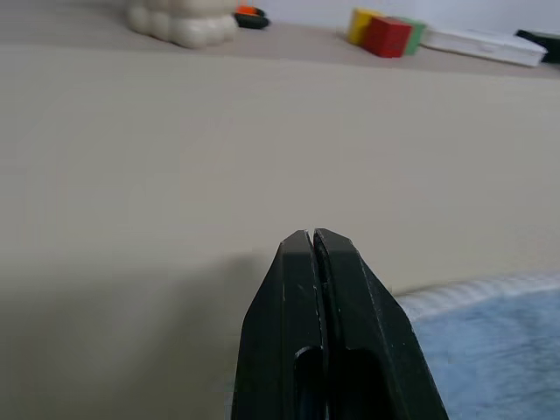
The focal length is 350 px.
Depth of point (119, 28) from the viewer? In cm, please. 33.4 cm
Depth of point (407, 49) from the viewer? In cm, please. 46.6 cm
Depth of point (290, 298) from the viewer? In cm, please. 6.6 cm
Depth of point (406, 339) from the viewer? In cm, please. 6.2 cm
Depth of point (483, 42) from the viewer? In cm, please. 53.5 cm
